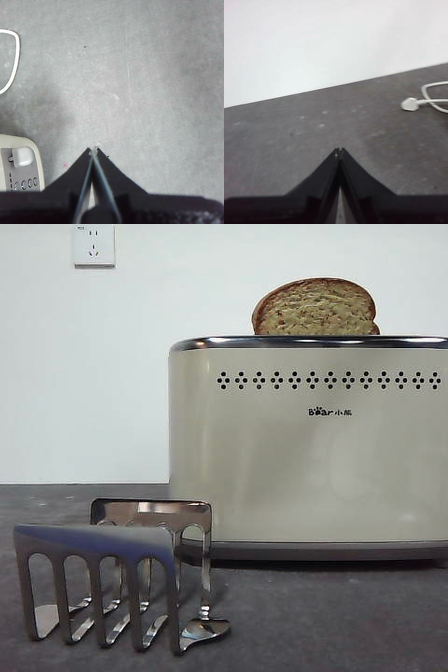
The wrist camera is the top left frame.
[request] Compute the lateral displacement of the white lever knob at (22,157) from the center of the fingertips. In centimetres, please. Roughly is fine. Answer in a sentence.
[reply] Seen from the wrist camera, the white lever knob at (22,157) is offset from the fingertips by 11 centimetres to the left.
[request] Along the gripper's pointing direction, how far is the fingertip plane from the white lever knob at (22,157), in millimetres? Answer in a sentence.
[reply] The forward distance from the fingertips along the gripper's pointing direction to the white lever knob at (22,157) is 149 millimetres.
